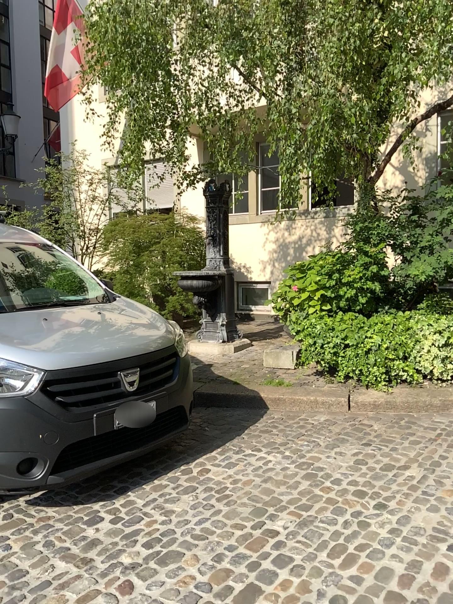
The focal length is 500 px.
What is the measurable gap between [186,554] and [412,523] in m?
1.10

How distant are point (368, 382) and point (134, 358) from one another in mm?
2522

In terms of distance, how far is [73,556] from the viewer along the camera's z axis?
229cm

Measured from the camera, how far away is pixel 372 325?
4.64 meters

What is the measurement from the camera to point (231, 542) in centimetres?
235

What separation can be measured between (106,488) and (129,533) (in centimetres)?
52

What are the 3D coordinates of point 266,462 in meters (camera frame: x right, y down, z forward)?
(0.25, 1.05, 3.24)

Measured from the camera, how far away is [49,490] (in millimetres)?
2902

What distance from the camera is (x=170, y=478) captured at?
3.04m

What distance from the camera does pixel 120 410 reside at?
9.36ft

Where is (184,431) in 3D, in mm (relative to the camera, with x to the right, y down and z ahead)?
(-331, 1004, 3834)

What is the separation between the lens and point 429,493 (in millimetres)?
2732

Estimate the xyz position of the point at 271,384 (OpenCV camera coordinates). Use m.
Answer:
(0.43, 0.84, 4.97)

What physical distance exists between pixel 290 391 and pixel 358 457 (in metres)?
1.52

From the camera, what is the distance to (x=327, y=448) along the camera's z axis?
11.2ft

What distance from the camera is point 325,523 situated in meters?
2.48
